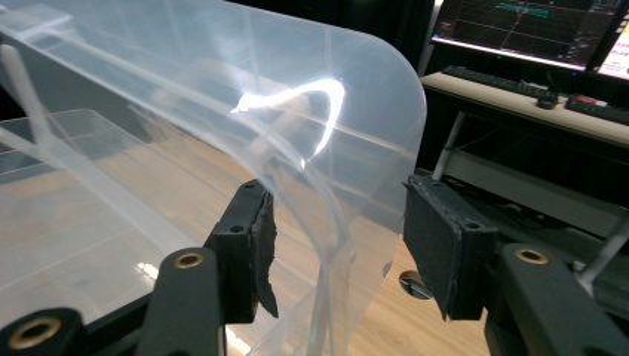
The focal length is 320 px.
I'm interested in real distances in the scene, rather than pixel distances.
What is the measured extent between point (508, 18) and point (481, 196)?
104.3cm

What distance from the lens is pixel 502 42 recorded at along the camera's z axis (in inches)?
51.54

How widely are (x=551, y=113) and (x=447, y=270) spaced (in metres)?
1.239

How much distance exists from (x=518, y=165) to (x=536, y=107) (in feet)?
2.561

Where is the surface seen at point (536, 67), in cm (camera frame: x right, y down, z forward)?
(90.3, -44.9, 129.9)

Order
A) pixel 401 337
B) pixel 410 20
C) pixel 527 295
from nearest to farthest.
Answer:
pixel 527 295 → pixel 401 337 → pixel 410 20

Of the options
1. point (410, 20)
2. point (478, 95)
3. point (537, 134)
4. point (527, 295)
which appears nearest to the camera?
point (527, 295)

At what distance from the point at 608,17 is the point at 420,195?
1.537 m

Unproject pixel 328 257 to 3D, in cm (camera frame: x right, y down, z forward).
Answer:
(0.4, 1.9, 7.8)

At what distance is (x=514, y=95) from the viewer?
1.183 meters

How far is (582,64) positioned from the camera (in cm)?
121.1

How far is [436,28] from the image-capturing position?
1413mm

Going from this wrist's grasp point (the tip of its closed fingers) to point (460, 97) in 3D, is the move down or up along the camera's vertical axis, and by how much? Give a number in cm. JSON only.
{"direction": "up", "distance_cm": 26.9}

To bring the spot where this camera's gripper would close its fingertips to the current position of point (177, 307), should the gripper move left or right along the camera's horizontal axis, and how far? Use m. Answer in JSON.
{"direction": "left", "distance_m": 0.032}

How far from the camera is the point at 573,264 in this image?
1.525m

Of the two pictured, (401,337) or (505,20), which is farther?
(505,20)

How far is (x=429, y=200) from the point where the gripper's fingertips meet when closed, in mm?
35

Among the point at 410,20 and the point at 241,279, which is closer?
the point at 241,279

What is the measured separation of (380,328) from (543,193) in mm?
1457

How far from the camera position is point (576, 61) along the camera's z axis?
3.991ft

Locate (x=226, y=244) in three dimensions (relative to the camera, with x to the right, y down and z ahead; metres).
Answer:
(-0.019, 0.015, 0.071)

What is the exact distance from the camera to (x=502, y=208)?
1901mm

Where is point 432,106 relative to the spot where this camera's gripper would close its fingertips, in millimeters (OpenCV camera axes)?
(697, -434, 1803)

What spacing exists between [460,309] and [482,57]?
6.208 feet

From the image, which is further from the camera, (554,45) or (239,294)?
(554,45)

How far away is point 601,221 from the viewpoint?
1.364 m

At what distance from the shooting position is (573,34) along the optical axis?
118.7 centimetres
